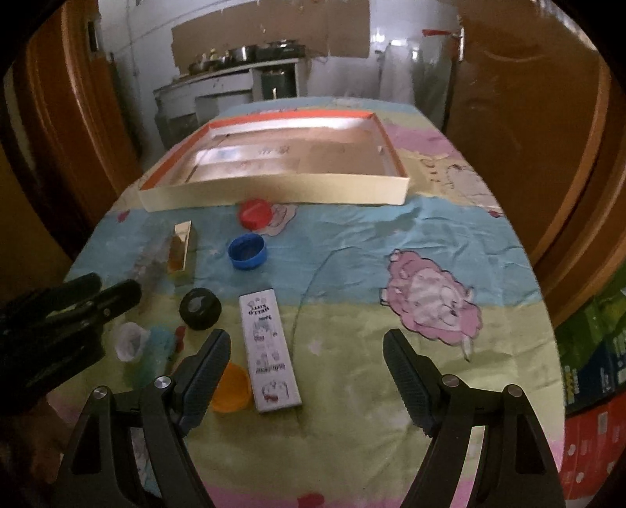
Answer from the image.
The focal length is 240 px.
Compared with the white printed box at (x=270, y=351), is the surface at (x=214, y=286) closer to the camera? (yes/no) no
The surface at (x=358, y=387) is how far from the camera? Answer in a sentence. It's 12.4 cm away.
distance camera the surface at (x=326, y=206)
Tell me briefly. 22.3 cm from the camera.
Farther one, the orange cap at (x=231, y=386) or the shallow cardboard tray at (x=273, y=191)? Answer in a sentence. The shallow cardboard tray is further away.
I'd like to know the distance between the shallow cardboard tray at (x=273, y=191) and the orange cap at (x=231, y=386). Tell me briefly. Around 17.4 cm, point to point.
